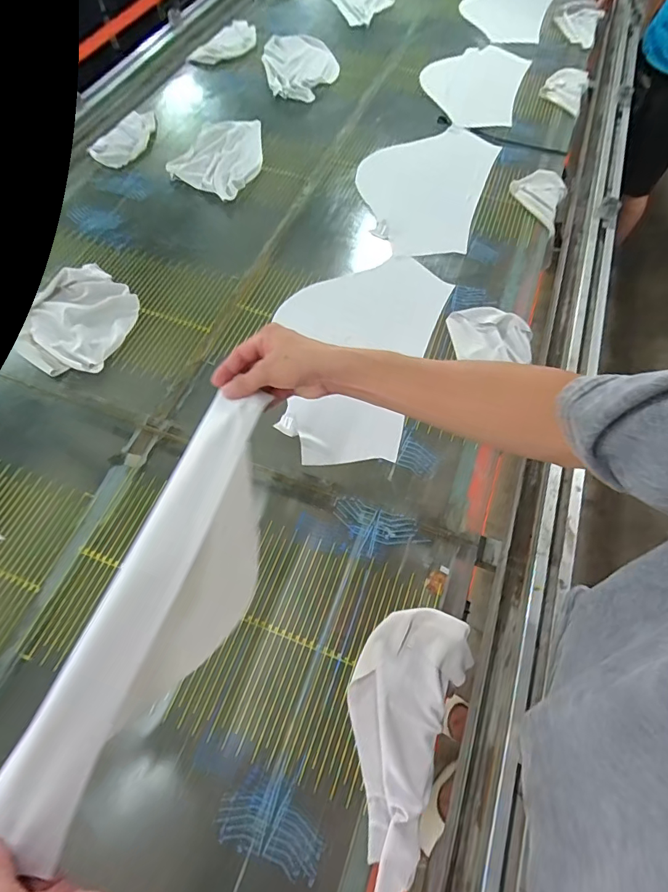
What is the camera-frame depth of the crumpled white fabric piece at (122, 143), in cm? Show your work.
Edge pixels: (96, 162), (155, 114)
Real span parallel to the image plane ~ 18.7 cm
Apparent span = sqrt((155 - 96)**2 + (162 - 114)**2) = 76 px
Focal length ~ 430 px
Depth = focal length * real span / apparent span = 430 * 18.7 / 76 = 105.8 cm
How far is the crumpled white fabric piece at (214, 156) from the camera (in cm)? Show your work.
Edge pixels: (166, 164), (262, 164)
Real span parallel to the image plane ~ 23.2 cm
Apparent span = 262 - 166 = 96 px
Depth = focal length * real span / apparent span = 430 * 23.2 / 96 = 103.9 cm
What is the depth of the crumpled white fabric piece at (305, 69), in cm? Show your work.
Edge pixels: (264, 69), (339, 69)
Real span parallel to the image plane ~ 21.1 cm
Apparent span = 339 - 264 = 75 px
Depth = focal length * real span / apparent span = 430 * 21.1 / 75 = 121.0 cm
